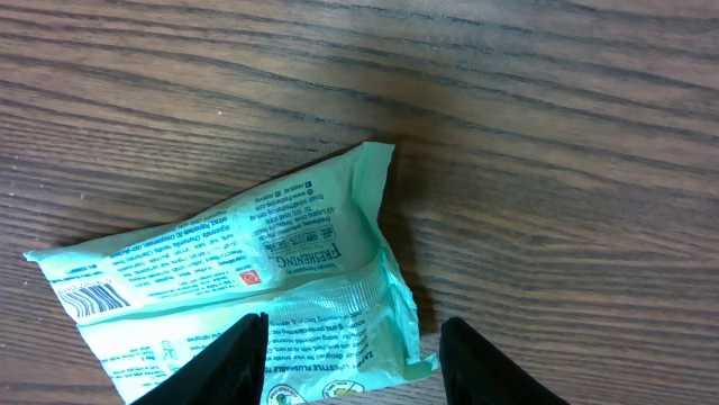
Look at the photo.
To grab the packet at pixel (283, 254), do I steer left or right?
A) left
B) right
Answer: A
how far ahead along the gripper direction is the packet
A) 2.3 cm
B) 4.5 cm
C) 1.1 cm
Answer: A
